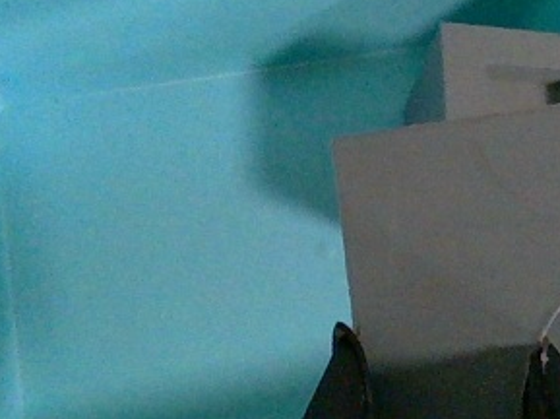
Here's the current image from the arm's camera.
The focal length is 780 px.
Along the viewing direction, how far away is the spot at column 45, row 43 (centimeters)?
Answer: 36.6 cm.
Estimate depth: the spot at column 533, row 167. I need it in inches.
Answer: 3.9 in.
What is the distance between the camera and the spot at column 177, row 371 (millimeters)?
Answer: 362 mm.
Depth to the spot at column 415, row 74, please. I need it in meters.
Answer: 0.433 m.
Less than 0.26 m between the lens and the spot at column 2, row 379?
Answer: No.
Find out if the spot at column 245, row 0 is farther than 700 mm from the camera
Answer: No.
